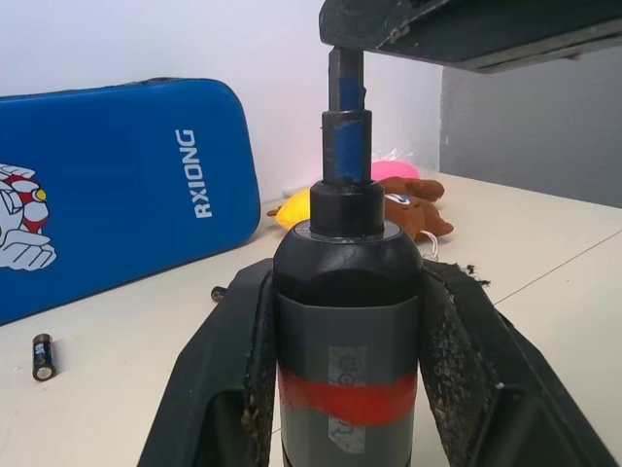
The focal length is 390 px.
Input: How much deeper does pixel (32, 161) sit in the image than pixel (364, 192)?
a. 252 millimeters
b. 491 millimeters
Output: a
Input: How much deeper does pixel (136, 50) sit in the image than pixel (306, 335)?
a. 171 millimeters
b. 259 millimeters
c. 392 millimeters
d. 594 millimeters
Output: c
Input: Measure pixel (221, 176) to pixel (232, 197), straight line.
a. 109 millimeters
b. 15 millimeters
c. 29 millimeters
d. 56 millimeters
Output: c
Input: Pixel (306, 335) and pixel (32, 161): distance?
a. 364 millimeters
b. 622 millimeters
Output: a
